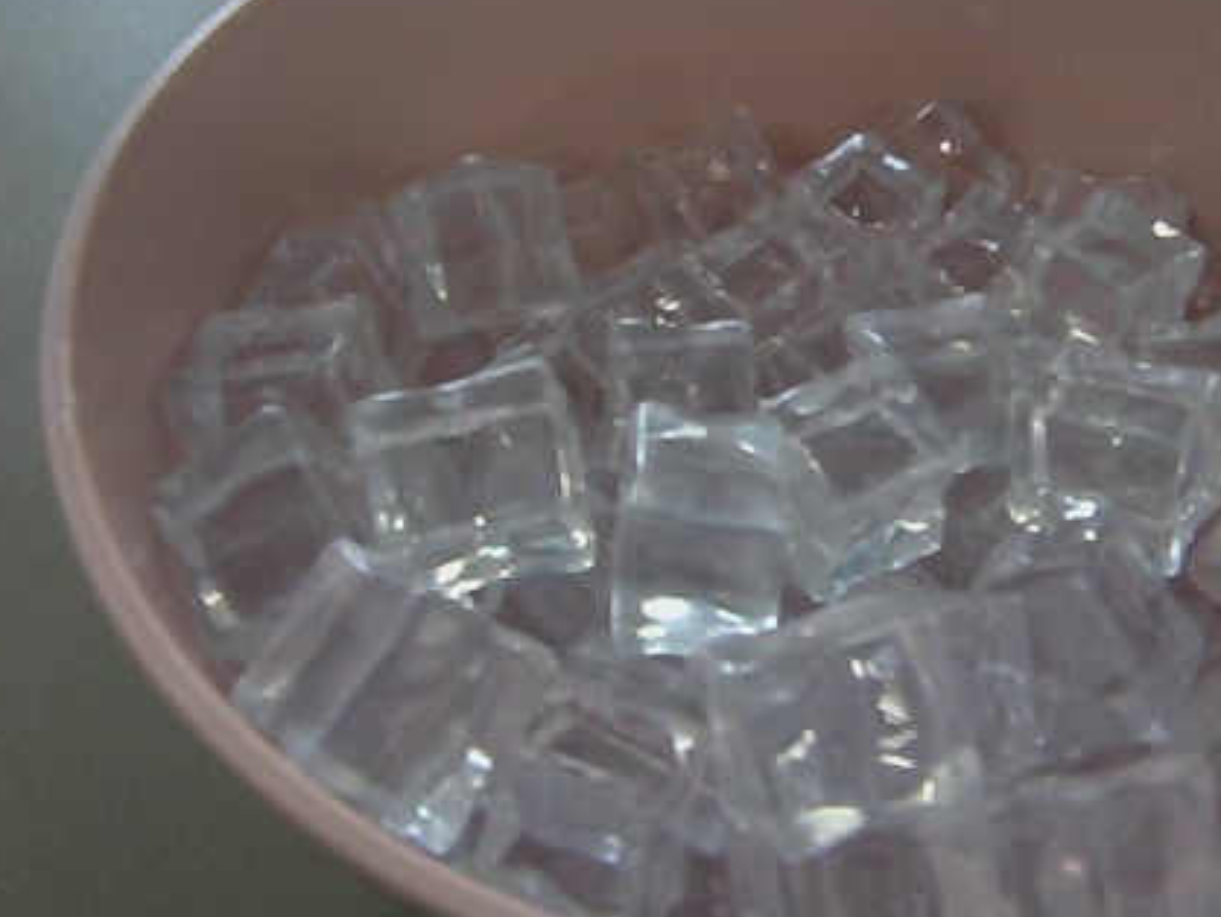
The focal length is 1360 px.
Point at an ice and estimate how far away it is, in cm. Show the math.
Pixel: (515, 518)
Edges: (372, 507), (583, 457)
Size in pixels = √((583 − 372)² + (507 − 457)²) = 217 px
Real size ≈ 2.8 cm
Depth = focal length × real size ÷ size in pixels = 1360 × 2.8 ÷ 217 = 17.5 cm
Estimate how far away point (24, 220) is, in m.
0.315
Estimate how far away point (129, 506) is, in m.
0.152
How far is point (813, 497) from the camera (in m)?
0.184
